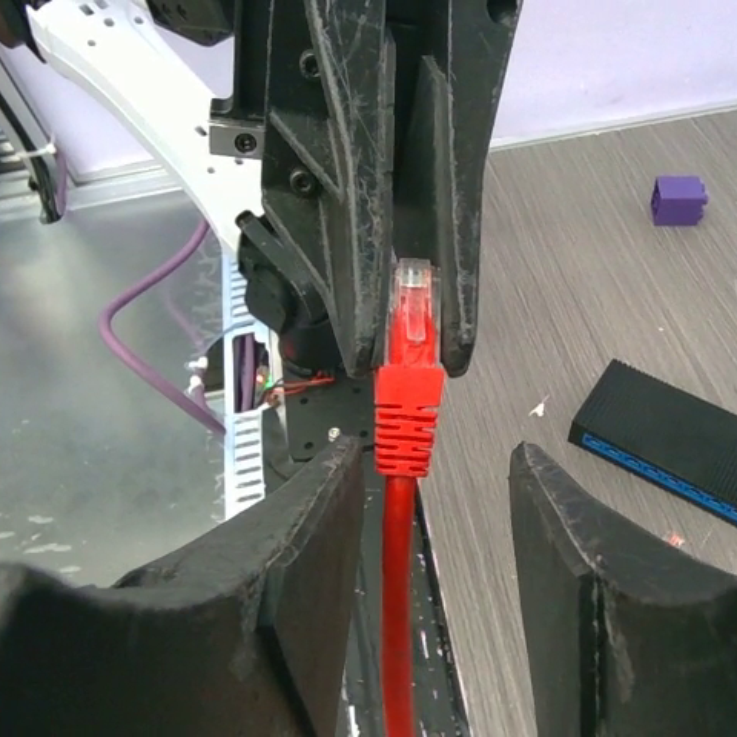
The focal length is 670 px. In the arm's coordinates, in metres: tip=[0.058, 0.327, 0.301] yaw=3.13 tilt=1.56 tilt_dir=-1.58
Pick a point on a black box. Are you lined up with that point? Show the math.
Black box: pixel (716, 459)
Going straight down, the gripper lands at: (434, 457)
Gap right in the picture ≈ 0.167 m
Gap up in the picture ≈ 0.152 m
Picture right, in the arm's axes = (cos(yaw), sin(yaw)) = (cos(3.13), sin(3.13)) = (-1.000, 0.012)
Picture up, in the arm's axes = (-sin(yaw), cos(yaw)) = (-0.012, -1.000)
Move = gap right · picture right + gap up · picture up = 0.167 · (-1.000, 0.012) + 0.152 · (-0.012, -1.000) = (-0.169, -0.150) m
New position = tip + move = (0.058, 0.327) + (-0.169, -0.150) = (-0.111, 0.177) m
Distance to move = √((-0.169)² + (-0.150)²) = 0.226 m
Lined up (within 0.02 m)? 0.226 ≥ 0.02, so no
